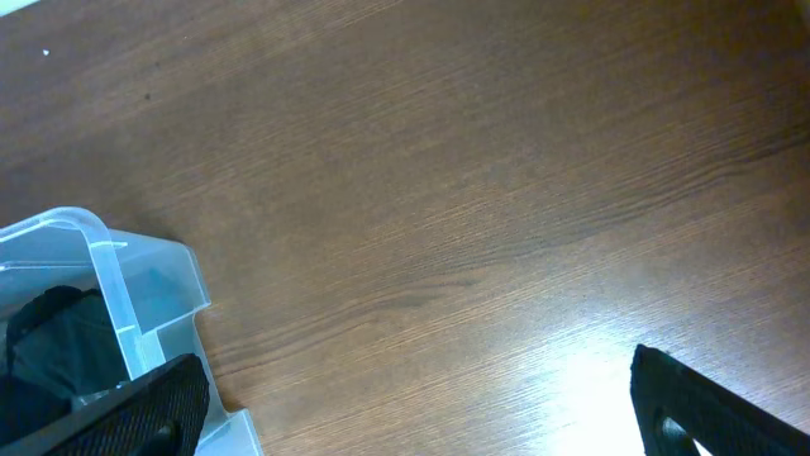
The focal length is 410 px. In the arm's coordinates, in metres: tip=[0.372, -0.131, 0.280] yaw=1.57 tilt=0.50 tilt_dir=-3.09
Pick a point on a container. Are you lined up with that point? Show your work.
Container: pixel (60, 247)
Going straight down, the gripper lands at: (410, 285)
Offset right in the picture ≈ -0.251 m
Offset up in the picture ≈ 0.032 m
Picture right, in the arm's axes = (cos(yaw), sin(yaw)) = (cos(1.57), sin(1.57)) = (0.001, 1.000)
Picture up, in the arm's axes = (-sin(yaw), cos(yaw)) = (-1.000, 0.001)
Move = offset right * picture right + offset up * picture up = -0.251 * (0.001, 1.000) + 0.032 * (-1.000, 0.001) = (-0.032, -0.251) m
New position = tip + move = (0.372, -0.131) + (-0.032, -0.251) = (0.340, -0.382) m
Distance to move = sqrt((-0.032)^2 + (-0.251)^2) = 0.253 m
Lined up (within 0.02 m)? 0.253 >= 0.02, so no
